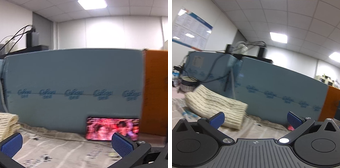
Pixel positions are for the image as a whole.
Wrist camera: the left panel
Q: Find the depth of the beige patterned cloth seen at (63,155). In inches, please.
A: Roughly 12.5 in from the viewpoint.
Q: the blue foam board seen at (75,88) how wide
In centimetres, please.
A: Just about 26.0 cm.
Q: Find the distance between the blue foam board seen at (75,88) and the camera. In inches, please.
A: The camera is 16.4 in from the blue foam board seen at (75,88).
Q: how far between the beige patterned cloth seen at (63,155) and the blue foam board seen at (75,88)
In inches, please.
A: Around 7.8 in, point to point.
